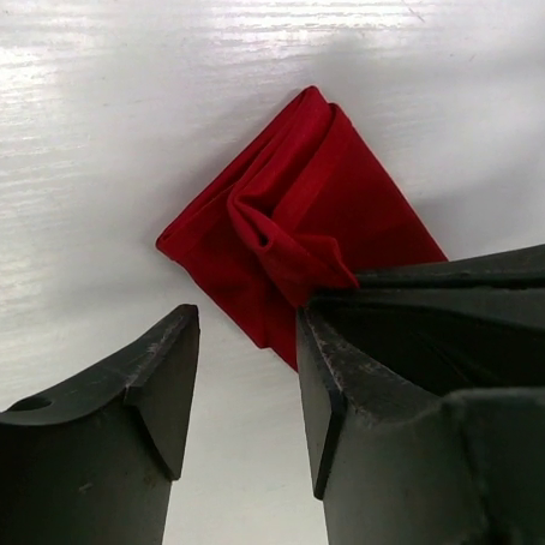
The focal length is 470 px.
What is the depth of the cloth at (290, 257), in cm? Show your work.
Real size ≈ 8.3 cm
Edges: (231, 317), (381, 167)
Size in pixels = sqrt((381 - 231)^2 + (317 - 167)^2) = 212 px
Depth = focal length * real size / size in pixels = 470 * 8.3 / 212 = 18.4 cm
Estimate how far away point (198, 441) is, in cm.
21.6
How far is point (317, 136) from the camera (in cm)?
16.8
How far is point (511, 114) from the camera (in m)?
0.20
